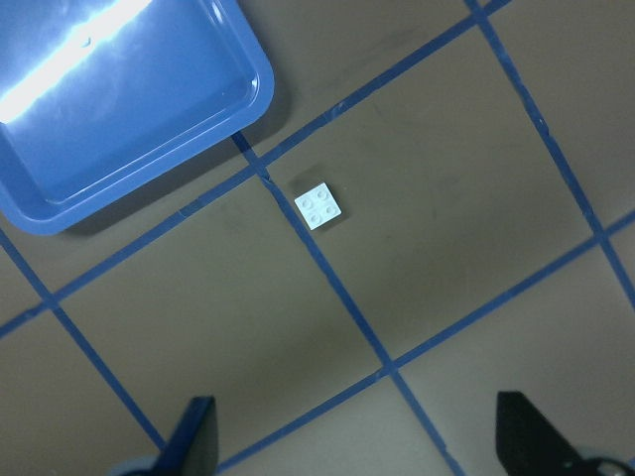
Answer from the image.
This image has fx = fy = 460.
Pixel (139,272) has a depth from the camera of 441 mm.
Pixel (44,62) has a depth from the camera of 408 mm.
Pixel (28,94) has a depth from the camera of 412 mm.
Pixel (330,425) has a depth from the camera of 471 mm.
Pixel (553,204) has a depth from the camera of 437 mm.
